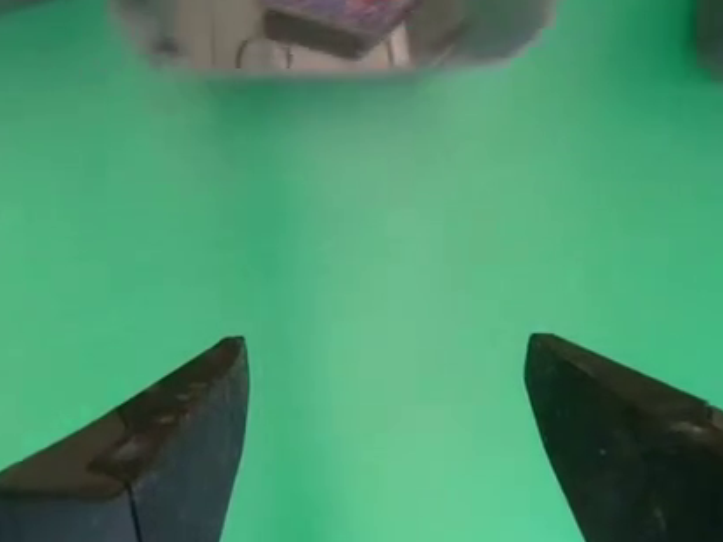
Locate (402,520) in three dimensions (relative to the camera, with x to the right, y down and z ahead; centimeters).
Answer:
(2.2, 13.6, 31.1)

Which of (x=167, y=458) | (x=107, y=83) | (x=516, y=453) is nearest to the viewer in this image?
(x=167, y=458)

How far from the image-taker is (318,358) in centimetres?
29.0

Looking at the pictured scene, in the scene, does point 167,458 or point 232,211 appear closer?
point 167,458

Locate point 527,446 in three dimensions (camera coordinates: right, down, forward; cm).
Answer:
(9.0, 9.6, 31.6)

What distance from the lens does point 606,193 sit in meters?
0.299

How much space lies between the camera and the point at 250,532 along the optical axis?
0.980 ft

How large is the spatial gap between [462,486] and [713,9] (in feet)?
0.886

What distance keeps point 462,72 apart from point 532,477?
218 mm

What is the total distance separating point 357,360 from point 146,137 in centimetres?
14.8

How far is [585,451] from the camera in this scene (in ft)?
0.289

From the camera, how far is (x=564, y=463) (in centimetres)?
9.5

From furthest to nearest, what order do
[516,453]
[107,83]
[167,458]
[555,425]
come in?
[516,453] > [107,83] > [555,425] > [167,458]

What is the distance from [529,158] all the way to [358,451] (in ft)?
0.568

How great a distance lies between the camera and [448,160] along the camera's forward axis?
0.279 meters

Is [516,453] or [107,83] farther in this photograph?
[516,453]

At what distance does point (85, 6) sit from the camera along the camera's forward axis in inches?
9.61

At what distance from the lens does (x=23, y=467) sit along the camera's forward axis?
0.061 metres

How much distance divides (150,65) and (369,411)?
199 mm

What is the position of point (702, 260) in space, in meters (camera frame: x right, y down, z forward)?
(0.182, -0.006, 0.314)

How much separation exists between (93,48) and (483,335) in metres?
0.232

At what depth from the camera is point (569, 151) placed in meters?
0.291

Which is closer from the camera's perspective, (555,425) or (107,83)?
(555,425)
